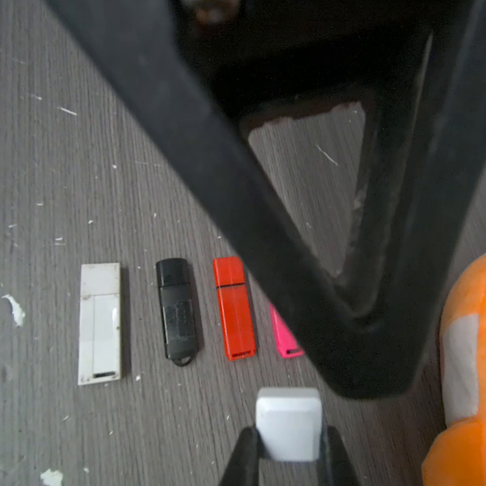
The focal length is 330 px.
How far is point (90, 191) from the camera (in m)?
0.19
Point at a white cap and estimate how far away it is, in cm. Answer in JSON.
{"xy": [286, 414], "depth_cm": 8.9}
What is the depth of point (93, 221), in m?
0.19
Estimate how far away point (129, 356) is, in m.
0.17
